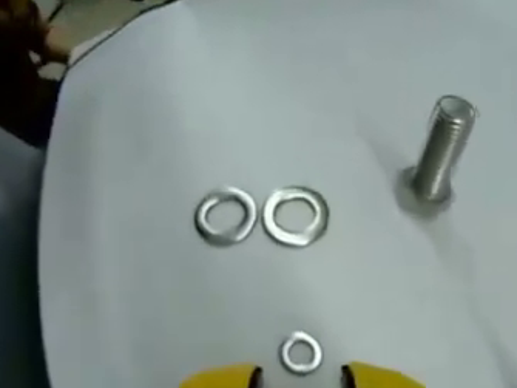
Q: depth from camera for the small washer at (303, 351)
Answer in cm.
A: 14.0
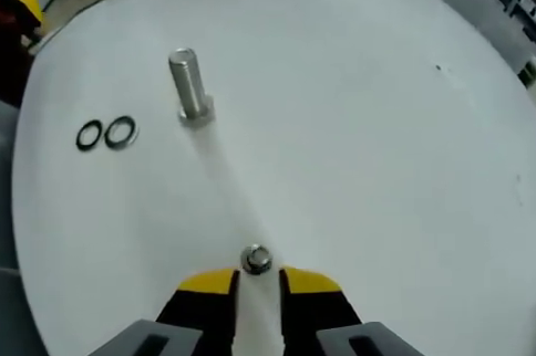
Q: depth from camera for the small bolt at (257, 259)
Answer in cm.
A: 14.5
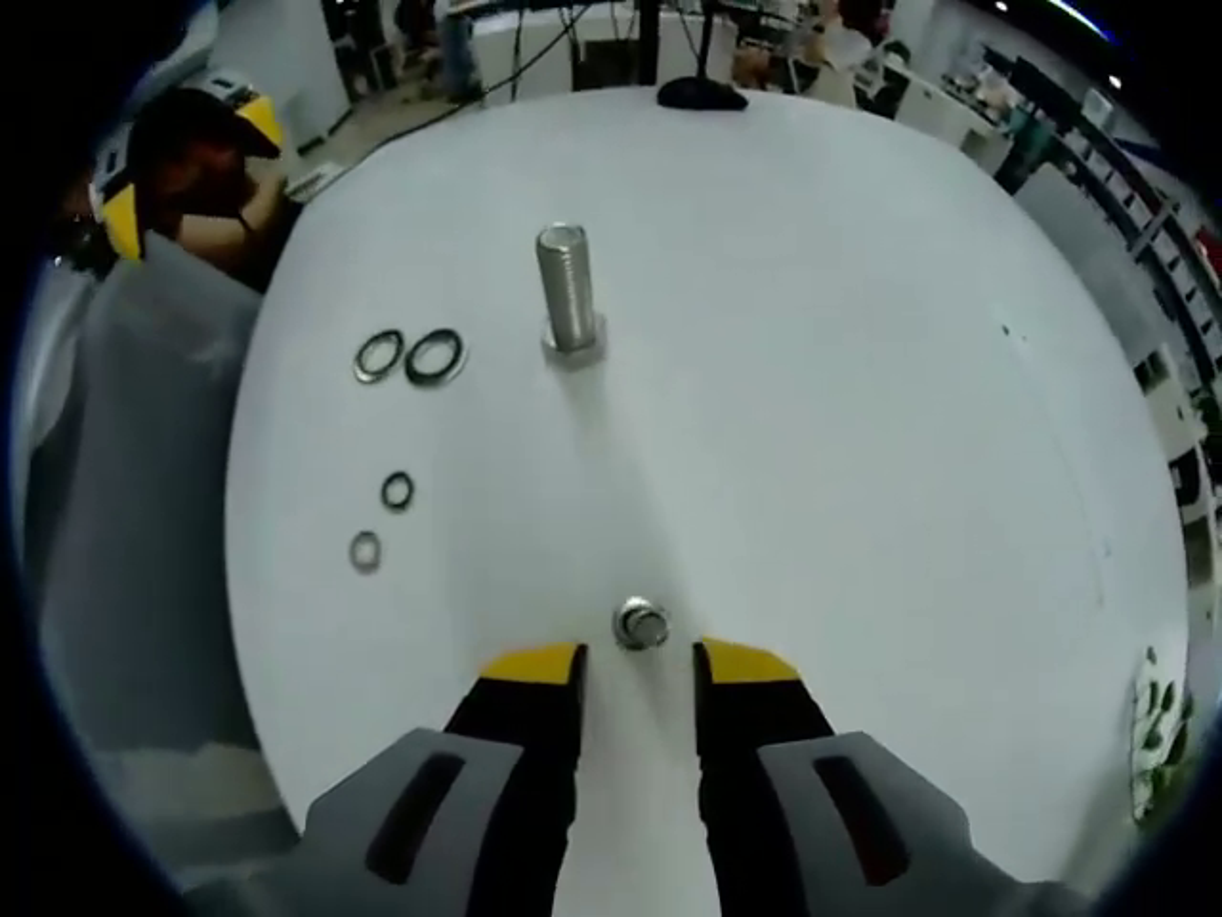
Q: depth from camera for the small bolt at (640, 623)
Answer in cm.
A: 14.6
